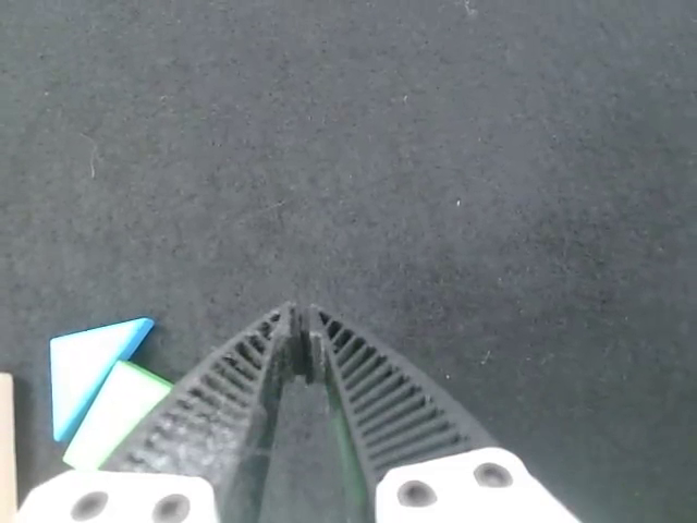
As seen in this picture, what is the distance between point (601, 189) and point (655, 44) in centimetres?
6.4

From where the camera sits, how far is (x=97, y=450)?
0.532ft

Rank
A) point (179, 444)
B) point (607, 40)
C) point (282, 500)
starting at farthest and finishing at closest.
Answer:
point (607, 40)
point (282, 500)
point (179, 444)

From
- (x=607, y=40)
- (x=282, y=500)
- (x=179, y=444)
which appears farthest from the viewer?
(x=607, y=40)

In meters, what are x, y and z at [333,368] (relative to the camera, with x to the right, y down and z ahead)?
(-0.002, 0.025, 0.108)

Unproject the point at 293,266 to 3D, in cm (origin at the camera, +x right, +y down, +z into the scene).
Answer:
(-1.8, 0.5, 17.9)

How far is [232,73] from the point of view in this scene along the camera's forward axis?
201 millimetres

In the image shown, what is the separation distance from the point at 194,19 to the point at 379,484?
0.200 meters

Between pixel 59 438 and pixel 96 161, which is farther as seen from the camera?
pixel 96 161

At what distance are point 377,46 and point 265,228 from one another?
0.086m

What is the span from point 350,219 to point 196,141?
2.73 inches

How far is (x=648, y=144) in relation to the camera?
0.585 feet

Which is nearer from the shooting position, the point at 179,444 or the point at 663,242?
the point at 179,444

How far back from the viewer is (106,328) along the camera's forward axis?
0.563 feet

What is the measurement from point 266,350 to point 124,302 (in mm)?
91

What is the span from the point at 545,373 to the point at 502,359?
1.4cm

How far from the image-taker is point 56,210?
0.193 meters

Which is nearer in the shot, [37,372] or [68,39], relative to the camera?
[37,372]

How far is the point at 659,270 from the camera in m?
0.167

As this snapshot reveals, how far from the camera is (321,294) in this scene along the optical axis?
0.575 feet

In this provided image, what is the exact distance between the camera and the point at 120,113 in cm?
20.1

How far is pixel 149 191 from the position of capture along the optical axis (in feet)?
0.628

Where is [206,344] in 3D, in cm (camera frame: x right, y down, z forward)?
(-4.8, 3.2, 17.5)
